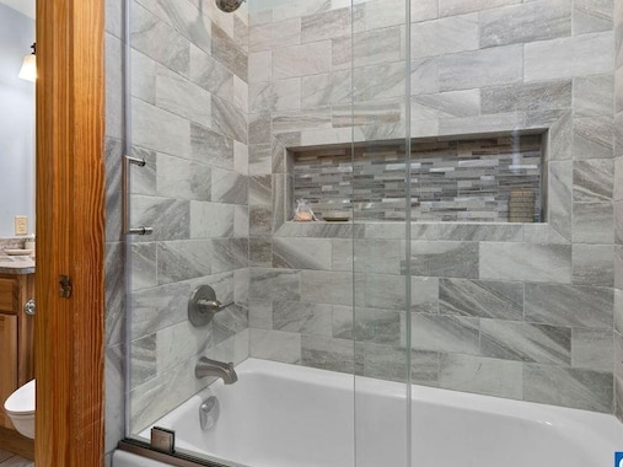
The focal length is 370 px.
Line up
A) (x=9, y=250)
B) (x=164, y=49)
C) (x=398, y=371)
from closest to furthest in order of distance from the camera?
(x=398, y=371)
(x=164, y=49)
(x=9, y=250)

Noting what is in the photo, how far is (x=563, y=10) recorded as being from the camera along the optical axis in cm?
141

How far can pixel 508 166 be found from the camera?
156 centimetres

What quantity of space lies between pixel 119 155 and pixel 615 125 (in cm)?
174

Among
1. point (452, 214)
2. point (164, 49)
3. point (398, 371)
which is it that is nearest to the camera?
point (398, 371)

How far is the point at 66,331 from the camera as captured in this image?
1.01 meters

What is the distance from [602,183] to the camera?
1.38 meters

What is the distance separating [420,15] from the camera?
62.3 inches

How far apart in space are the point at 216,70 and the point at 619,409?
2.08 meters

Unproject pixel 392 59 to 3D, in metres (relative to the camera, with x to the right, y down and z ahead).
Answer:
(0.25, -0.54, 1.14)

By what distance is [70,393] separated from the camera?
1009 millimetres

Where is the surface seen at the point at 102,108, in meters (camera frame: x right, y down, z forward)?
(-0.62, -0.37, 1.07)

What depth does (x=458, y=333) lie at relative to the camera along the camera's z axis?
1.56 metres

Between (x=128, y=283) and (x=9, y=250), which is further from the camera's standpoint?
(x=9, y=250)

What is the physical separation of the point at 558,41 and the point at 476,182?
23.5 inches

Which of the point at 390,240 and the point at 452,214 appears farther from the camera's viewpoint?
the point at 452,214

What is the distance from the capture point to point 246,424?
5.26ft

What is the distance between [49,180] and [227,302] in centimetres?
92

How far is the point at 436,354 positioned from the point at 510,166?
856 mm

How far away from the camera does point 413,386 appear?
5.15ft

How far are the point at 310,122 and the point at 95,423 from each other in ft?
4.73

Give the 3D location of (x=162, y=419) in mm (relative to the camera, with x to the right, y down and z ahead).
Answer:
(-520, 650, 1276)

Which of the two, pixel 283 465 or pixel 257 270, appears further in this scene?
pixel 257 270
